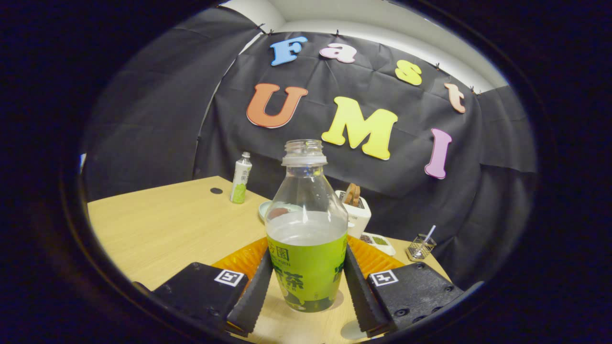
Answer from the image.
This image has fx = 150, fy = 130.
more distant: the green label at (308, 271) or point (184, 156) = point (184, 156)
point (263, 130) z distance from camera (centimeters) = 72.9
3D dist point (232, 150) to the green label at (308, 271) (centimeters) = 81.2
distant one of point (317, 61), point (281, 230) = point (317, 61)
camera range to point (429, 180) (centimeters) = 63.4
